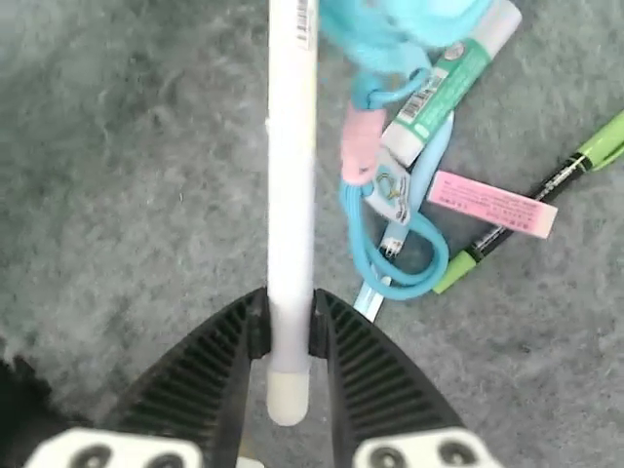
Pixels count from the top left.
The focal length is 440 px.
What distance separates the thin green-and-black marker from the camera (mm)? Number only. 223
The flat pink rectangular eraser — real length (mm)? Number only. 59
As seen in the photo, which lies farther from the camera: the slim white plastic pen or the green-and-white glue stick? green-and-white glue stick
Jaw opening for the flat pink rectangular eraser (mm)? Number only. 17
